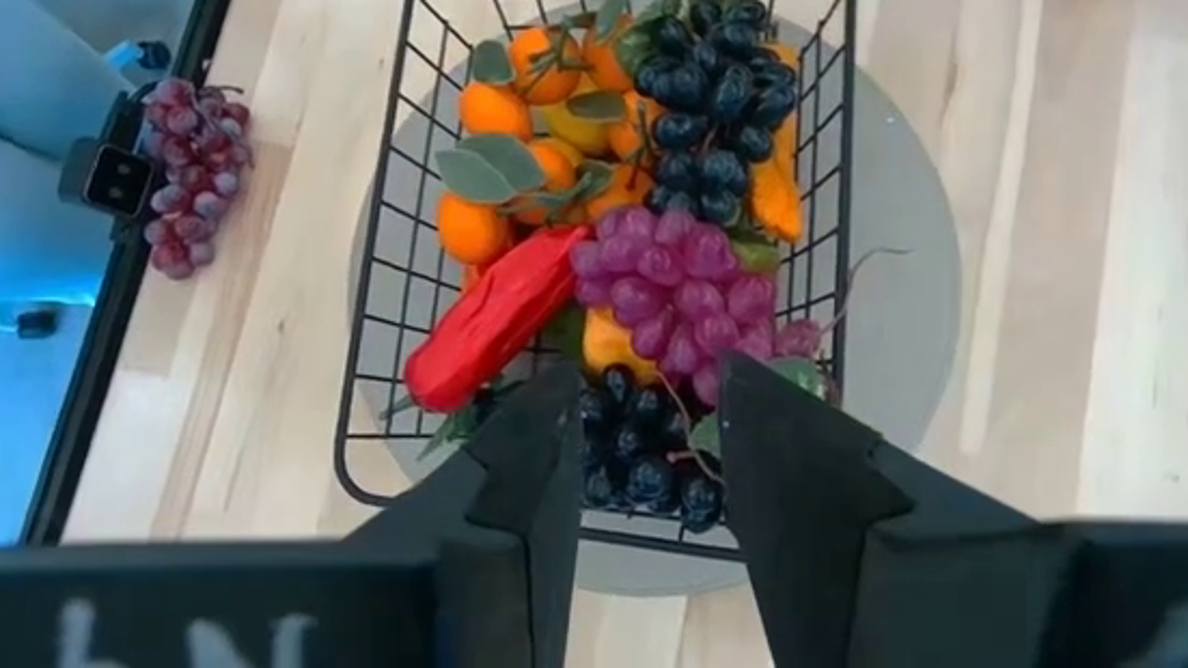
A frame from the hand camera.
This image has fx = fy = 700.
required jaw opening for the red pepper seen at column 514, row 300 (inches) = 1.7
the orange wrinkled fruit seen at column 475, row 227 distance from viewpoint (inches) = 14.0
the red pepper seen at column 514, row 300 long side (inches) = 4.8
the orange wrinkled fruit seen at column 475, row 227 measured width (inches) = 1.4
